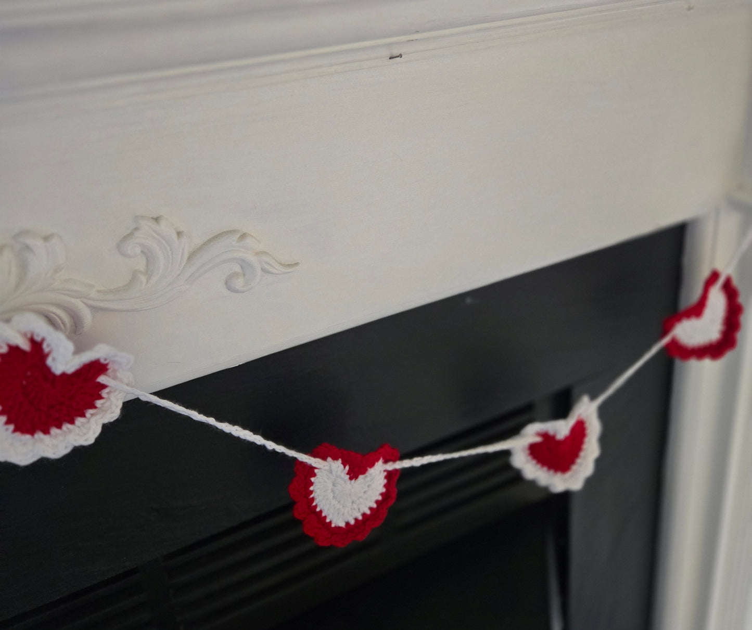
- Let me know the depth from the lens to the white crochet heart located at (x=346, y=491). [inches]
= 27.0
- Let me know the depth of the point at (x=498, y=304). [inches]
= 30.6
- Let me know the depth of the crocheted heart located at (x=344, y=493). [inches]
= 27.0
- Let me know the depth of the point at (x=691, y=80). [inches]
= 30.8
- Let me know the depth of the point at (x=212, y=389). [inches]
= 26.5
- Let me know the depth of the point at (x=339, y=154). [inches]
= 25.1
